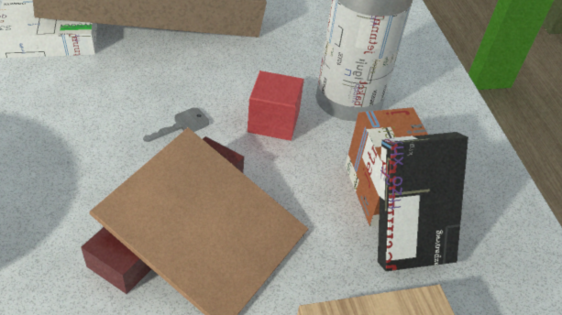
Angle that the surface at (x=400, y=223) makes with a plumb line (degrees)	29
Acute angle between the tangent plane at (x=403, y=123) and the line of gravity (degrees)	90
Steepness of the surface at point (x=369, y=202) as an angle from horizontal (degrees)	90
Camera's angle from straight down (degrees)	46
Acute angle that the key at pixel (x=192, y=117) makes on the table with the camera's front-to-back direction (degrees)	49
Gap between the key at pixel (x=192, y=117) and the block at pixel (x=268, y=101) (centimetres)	3.2
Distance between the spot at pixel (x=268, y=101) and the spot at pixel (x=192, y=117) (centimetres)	6.9
